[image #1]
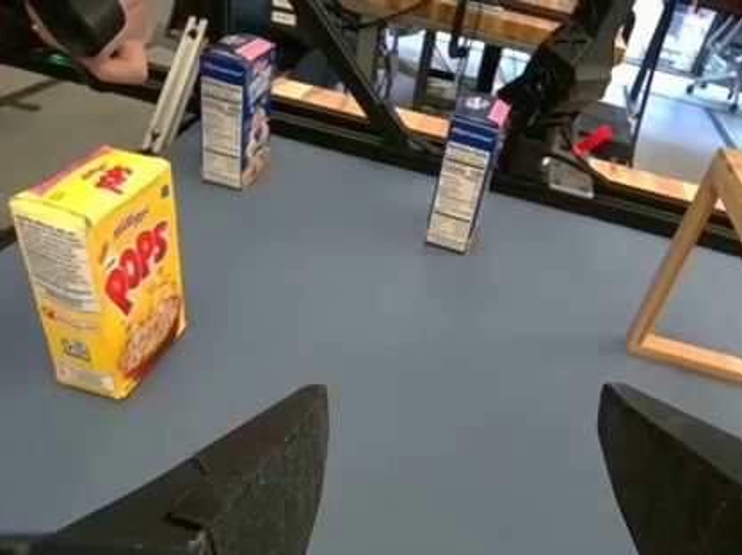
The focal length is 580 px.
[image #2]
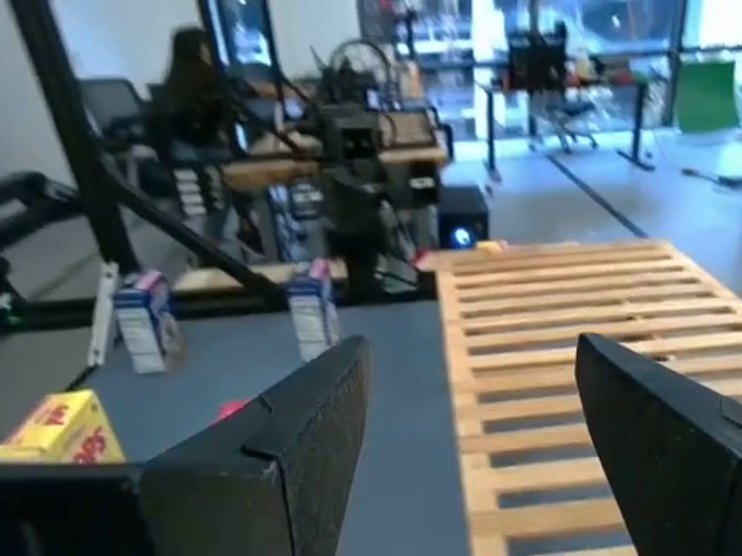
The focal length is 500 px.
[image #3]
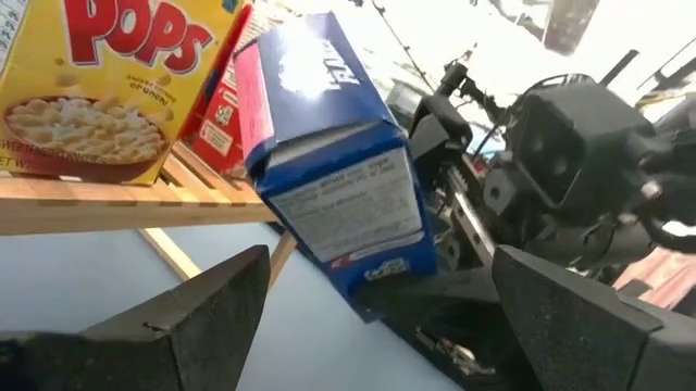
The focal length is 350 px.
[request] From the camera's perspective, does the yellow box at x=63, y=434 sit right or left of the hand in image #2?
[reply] Left
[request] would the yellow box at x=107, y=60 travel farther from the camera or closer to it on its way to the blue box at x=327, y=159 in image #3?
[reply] Closer
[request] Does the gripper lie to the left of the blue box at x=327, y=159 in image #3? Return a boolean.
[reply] False
